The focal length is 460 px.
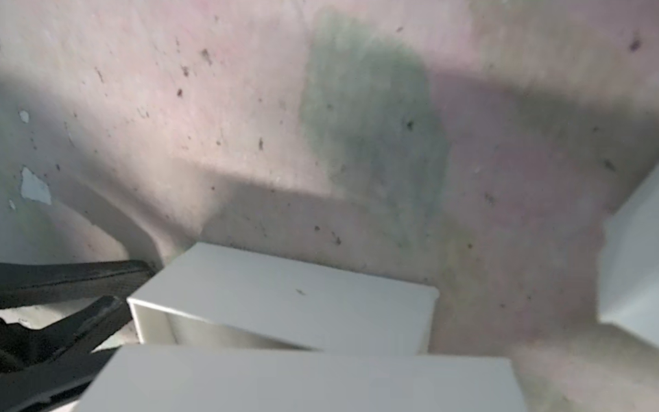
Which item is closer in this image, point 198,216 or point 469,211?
point 469,211

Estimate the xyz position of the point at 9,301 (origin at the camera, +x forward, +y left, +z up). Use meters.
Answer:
(0.129, 0.097, -0.027)

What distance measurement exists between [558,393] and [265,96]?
98 mm

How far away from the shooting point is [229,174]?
127mm

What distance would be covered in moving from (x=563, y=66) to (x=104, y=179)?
0.126 meters

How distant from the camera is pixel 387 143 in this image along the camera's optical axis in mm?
108

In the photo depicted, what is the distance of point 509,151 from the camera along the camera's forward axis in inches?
3.93

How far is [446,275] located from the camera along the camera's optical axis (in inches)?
4.48

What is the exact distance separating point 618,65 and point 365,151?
0.048 m

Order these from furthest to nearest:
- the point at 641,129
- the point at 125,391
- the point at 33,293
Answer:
the point at 33,293 → the point at 641,129 → the point at 125,391

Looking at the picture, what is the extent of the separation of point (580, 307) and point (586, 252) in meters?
0.012

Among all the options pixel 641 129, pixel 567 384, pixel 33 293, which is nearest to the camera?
pixel 641 129

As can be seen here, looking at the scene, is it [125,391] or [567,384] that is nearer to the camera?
[125,391]

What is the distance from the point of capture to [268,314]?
0.106m

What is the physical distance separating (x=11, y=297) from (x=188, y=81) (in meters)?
0.081

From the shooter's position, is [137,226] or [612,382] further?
[137,226]

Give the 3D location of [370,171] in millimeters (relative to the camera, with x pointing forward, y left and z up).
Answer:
(112, -9, 7)

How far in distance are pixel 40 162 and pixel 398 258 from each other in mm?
124

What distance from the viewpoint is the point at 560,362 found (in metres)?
0.111

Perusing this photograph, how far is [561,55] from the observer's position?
92mm

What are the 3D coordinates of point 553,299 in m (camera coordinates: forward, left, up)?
(0.107, -0.049, -0.020)

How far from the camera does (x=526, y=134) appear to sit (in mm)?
98

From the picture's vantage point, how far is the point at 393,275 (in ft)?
0.391
